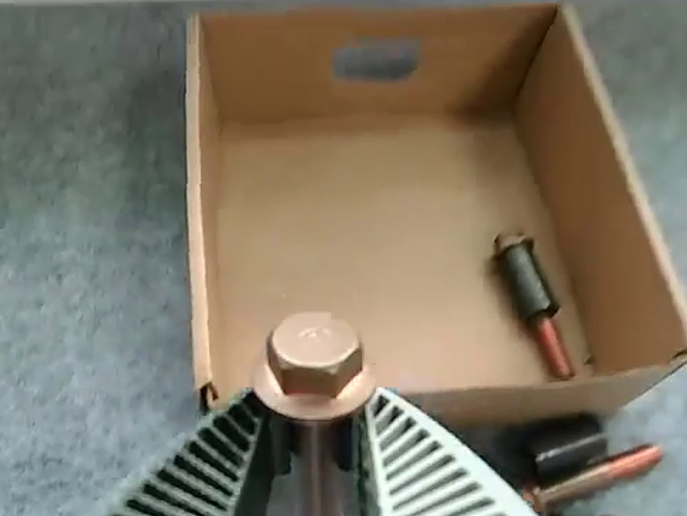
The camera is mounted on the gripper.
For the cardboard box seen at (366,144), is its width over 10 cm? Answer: yes
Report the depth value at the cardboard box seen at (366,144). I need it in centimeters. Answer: roughly 33.7 cm
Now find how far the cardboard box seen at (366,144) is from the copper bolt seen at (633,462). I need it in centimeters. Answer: roughly 19.4 cm
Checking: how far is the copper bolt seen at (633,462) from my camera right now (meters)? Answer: roughly 0.263 m
